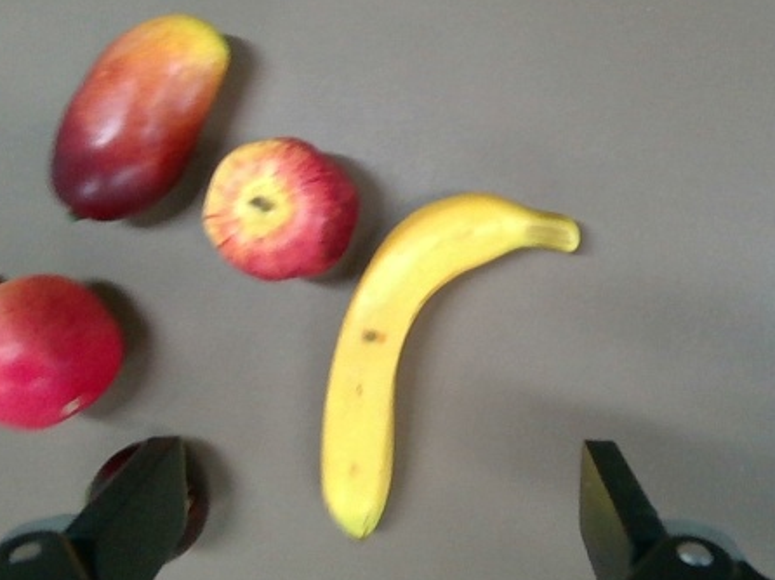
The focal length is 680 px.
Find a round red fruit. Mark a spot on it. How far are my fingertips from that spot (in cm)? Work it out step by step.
Where the fingertips would meet: pixel (382, 475), depth ≈ 16.4 cm
Round red fruit: pixel (33, 349), depth ≈ 32.5 cm
Ahead = object depth - fingertip depth = 32.5 - 16.4 = 16.1 cm
Right of the fingertips ≈ -18.0 cm
Down from the fingertips ≈ 0.1 cm
Straight-line distance = sqrt(ahead^2 + right^2 + down^2) = sqrt(16.1^2 + (-18.0)^2 + 0.1^2) = 24.1 cm
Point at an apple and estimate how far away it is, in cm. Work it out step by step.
Position in the image: (280, 207)
Edges: (208, 186), (352, 234)
Size in pixels = sqrt((352 - 208)^2 + (234 - 186)^2) = 152 px
True size ≈ 7.0 cm
Depth = focal length * true size / size in pixels = 680 * 7.0 / 152 = 31.3 cm
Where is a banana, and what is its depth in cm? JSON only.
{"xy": [384, 337], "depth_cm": 32.3}
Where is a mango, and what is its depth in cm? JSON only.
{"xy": [136, 115], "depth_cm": 33.1}
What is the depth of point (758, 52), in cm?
33.3
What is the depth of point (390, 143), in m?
0.363
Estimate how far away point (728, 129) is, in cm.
33.4
